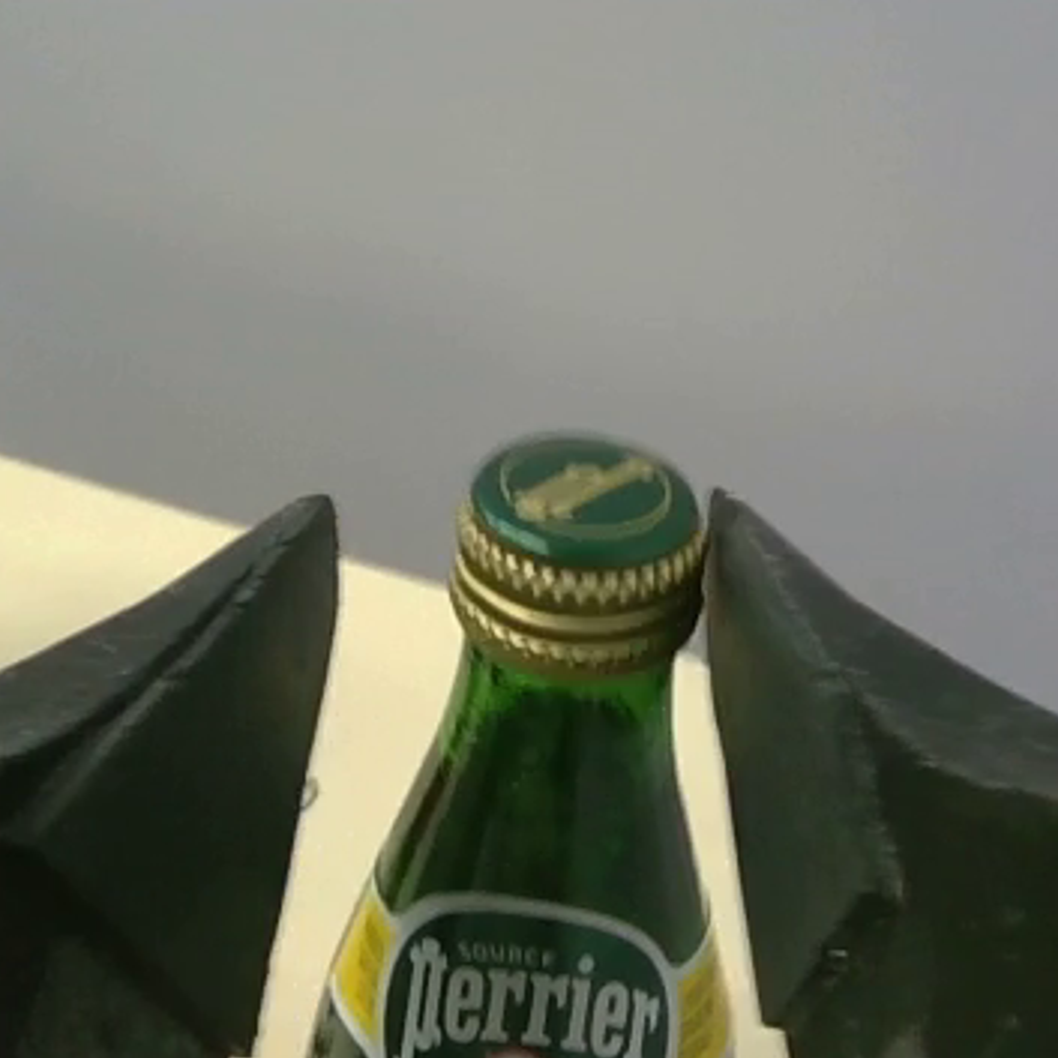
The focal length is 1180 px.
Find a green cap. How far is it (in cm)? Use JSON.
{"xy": [582, 543], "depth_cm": 12.3}
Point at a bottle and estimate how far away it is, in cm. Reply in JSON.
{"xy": [523, 963], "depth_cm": 13.7}
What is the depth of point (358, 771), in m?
0.324
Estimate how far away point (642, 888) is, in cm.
14.1
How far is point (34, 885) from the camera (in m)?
0.066
